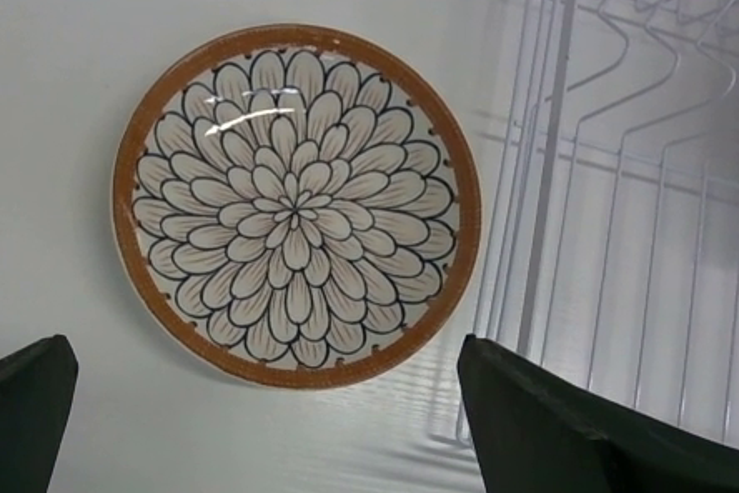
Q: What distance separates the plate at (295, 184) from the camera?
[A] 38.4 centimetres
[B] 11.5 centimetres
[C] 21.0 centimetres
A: [A]
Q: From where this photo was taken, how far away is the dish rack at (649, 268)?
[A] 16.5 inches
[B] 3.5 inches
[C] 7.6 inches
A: [A]
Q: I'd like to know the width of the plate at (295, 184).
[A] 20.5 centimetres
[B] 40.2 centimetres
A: [A]
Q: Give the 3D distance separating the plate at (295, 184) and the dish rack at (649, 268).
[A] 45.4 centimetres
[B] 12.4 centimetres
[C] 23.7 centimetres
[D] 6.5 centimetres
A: [C]
